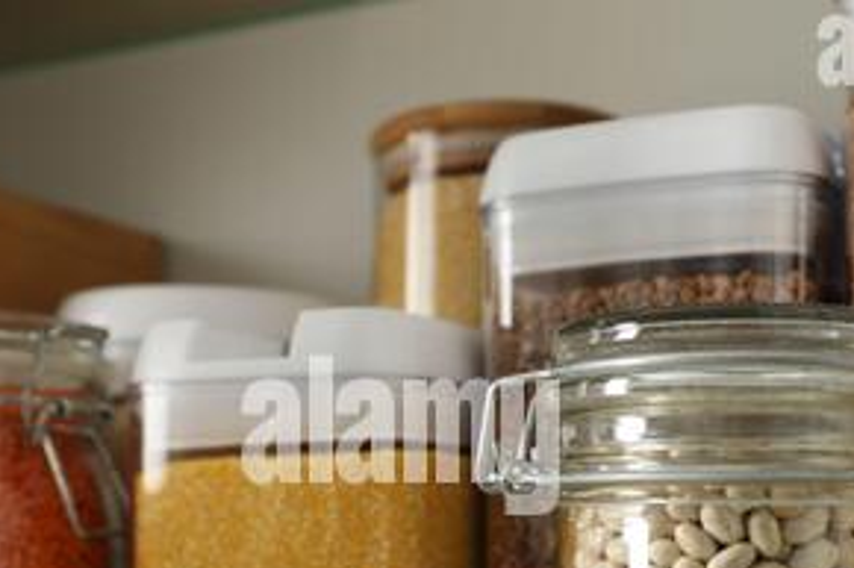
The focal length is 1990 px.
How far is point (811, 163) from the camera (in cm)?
57.2
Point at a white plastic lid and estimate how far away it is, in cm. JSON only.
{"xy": [658, 151], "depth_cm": 57.8}
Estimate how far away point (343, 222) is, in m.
0.810
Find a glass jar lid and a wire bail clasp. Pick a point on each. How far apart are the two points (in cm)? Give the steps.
Glass jar lid: pixel (734, 401), depth: about 49.7 cm
Wire bail clasp: pixel (86, 428), depth: about 66.8 cm
Offset in the image plane: about 18.9 cm
Depth offset = 66.8 - 49.7 = 17.1 cm
Total distance = sqrt(offset in the image plane^2 + depth offset^2) = sqrt(18.9^2 + 17.1^2) = 25.5 cm
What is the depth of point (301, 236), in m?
0.821
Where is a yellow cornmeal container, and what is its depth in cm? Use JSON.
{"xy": [307, 507], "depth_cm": 58.6}
